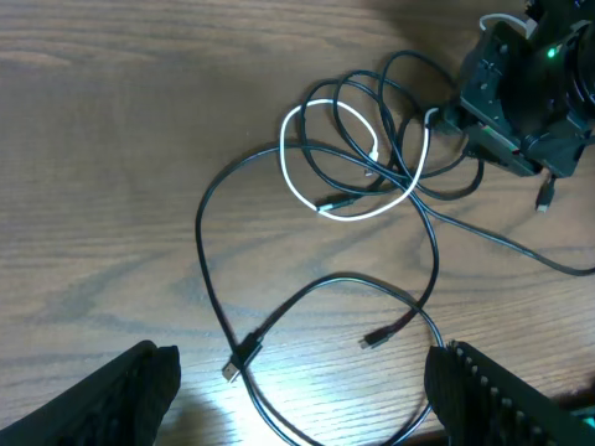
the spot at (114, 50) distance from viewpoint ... 37.3 cm
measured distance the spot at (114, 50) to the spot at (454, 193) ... 35.5 cm
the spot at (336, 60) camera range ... 40.9 cm
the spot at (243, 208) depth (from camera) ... 36.8 cm
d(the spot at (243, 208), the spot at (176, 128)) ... 9.6 cm
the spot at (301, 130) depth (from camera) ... 38.8 cm
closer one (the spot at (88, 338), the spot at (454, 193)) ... The spot at (88, 338)
